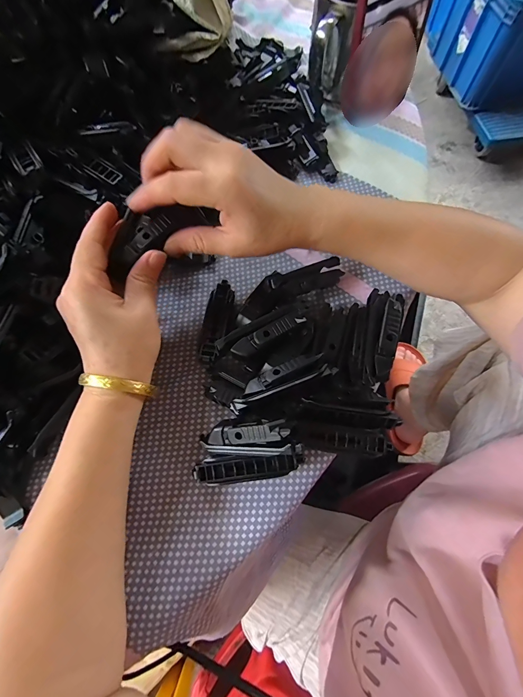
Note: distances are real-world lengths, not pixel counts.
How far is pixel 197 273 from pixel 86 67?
0.682 ft

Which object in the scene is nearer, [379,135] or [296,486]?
[296,486]

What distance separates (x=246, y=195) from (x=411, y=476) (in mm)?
575

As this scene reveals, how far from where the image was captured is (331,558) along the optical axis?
43.6 centimetres

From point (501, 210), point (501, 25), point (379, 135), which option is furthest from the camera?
point (501, 210)

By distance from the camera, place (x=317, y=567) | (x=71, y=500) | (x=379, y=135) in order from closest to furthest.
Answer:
(x=71, y=500), (x=379, y=135), (x=317, y=567)

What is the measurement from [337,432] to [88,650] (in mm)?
194

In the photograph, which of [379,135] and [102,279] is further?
[379,135]

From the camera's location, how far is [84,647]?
173 millimetres

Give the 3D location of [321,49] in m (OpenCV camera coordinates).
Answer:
(0.061, -0.303, 0.322)

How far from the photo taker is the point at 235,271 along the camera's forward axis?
0.308 meters

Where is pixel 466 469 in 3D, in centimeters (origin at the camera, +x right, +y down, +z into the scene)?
(20.0, 11.8, 31.0)

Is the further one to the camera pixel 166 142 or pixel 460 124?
pixel 460 124

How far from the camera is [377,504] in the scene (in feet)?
1.783

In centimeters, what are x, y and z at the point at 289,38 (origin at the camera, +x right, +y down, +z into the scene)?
(3.7, -41.3, 42.4)

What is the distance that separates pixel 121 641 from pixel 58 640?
0.050 meters

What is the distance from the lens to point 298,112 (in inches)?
13.67

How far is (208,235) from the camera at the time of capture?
0.769ft

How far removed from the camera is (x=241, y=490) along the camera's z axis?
0.809ft

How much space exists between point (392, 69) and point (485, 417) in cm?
41.2

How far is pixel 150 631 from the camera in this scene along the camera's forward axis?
8.63 inches

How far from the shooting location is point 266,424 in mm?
218

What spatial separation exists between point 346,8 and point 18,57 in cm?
30.5
